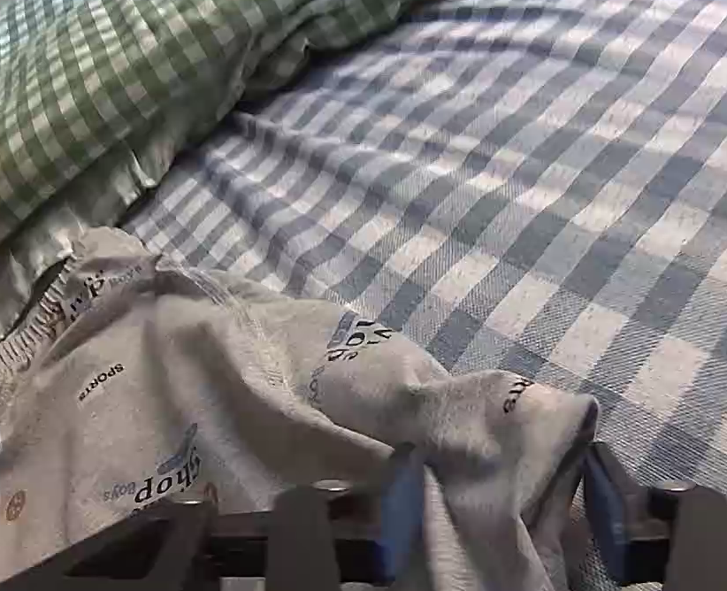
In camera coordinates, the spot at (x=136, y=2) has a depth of 16.4 in.
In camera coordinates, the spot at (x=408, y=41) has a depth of 16.2 in.
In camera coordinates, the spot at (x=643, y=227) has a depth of 8.5 in.
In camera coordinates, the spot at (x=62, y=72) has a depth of 15.7 in.
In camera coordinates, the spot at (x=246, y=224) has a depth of 13.6 in.
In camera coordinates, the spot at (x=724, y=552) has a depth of 2.6 in.
